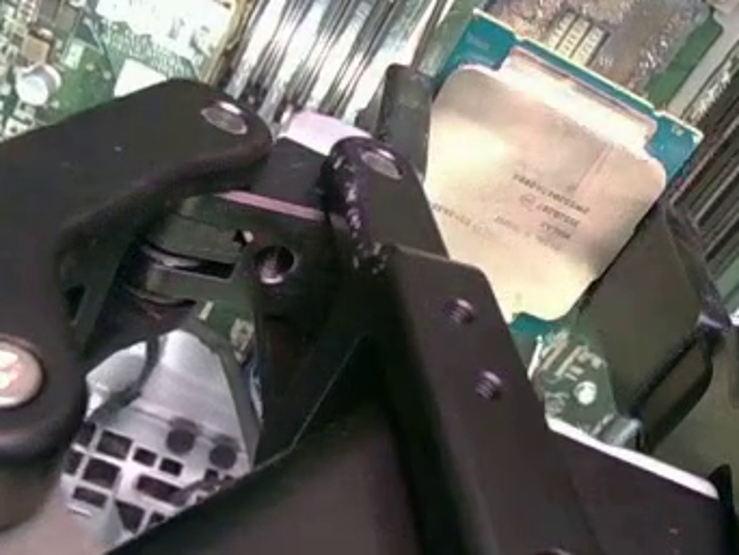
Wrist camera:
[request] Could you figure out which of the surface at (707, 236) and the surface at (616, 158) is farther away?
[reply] the surface at (707, 236)
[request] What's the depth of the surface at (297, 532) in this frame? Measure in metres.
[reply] 0.07 metres
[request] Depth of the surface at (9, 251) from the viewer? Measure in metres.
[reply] 0.07 metres
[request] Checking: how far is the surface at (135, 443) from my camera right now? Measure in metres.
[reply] 0.33 metres
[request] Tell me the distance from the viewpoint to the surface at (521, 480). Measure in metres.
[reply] 0.07 metres
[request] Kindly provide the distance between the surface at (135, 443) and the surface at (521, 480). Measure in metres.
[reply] 0.28 metres
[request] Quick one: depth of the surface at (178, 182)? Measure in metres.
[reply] 0.09 metres
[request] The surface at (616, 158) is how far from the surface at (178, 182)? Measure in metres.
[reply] 0.08 metres
